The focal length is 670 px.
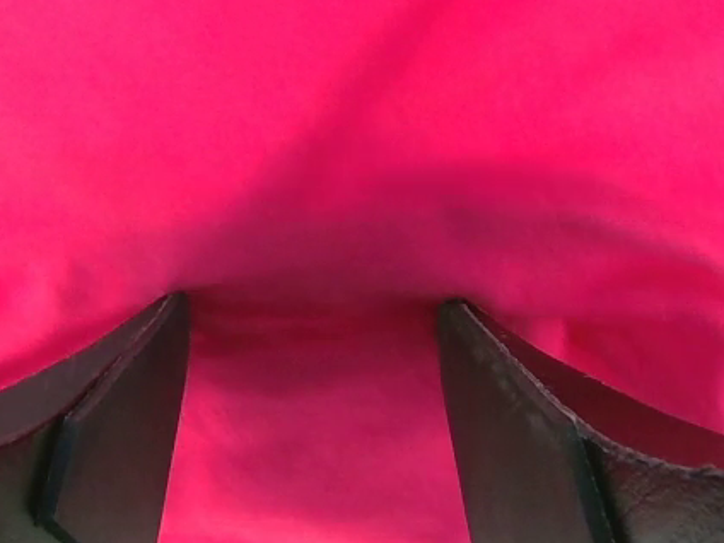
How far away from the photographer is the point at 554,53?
0.439 feet

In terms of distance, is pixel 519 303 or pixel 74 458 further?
pixel 519 303

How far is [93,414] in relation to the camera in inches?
3.34

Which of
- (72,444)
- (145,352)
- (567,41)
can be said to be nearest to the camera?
(72,444)

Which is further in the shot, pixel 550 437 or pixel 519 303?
pixel 519 303

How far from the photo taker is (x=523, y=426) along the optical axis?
92 millimetres

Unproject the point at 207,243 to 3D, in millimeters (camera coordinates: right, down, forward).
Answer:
(-35, -7, 152)

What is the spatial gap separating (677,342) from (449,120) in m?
0.074

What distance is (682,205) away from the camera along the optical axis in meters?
0.146

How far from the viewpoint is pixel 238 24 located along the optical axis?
0.426 ft

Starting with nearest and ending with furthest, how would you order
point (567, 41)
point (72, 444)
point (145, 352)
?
1. point (72, 444)
2. point (145, 352)
3. point (567, 41)

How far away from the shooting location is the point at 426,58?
13.4cm

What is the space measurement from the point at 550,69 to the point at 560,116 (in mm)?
10

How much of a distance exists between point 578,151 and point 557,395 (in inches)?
2.65

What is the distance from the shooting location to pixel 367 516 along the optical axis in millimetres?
182

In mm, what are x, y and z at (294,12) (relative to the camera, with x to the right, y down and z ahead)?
(-13, -50, 128)

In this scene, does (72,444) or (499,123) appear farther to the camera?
(499,123)

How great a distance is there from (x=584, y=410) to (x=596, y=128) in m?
0.074

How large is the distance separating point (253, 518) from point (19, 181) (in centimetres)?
10.6

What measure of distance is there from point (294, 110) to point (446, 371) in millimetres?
62

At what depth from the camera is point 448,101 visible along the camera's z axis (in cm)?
13.6

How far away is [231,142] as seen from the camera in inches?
5.56

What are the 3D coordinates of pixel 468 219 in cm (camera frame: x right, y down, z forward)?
(2.3, -1.1, 14.5)
